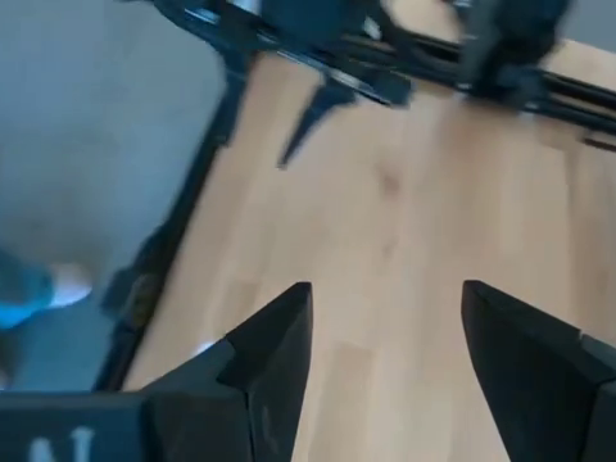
Is the spot at pixel (393, 121) nearer than 40cm to the camera or not? True or false?
Answer:
false
How far away from the viewer does the spot at pixel (76, 324) sit?
Answer:
about 124cm
Tell me if the spot at pixel (367, 234) is farther away than the spot at pixel (57, 82). True or false?
Answer:
false
The spot at pixel (336, 153) vs the spot at pixel (179, 66): is the first one farther from the camera? True or false?
Answer:
false
Is the spot at pixel (76, 288) nearer than 230cm to the camera or not? True or false?
Answer:
true
